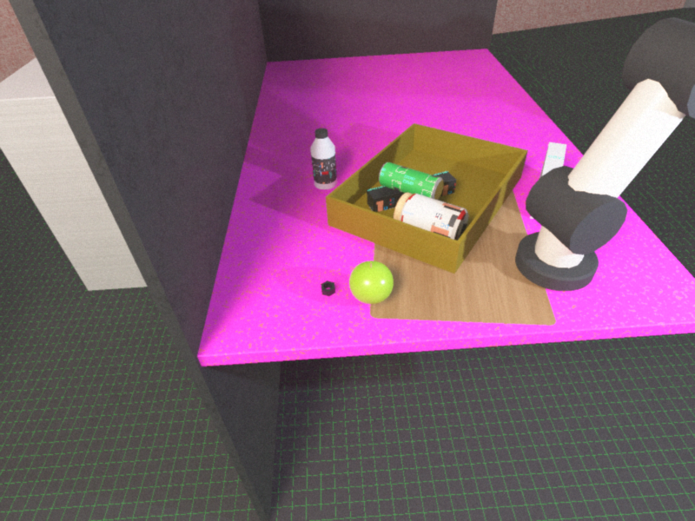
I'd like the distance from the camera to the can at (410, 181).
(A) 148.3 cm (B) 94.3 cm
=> B
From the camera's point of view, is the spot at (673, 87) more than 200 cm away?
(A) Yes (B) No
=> B
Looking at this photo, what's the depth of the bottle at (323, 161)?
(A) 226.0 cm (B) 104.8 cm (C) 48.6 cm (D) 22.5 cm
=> B
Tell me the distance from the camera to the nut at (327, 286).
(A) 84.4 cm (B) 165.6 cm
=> A
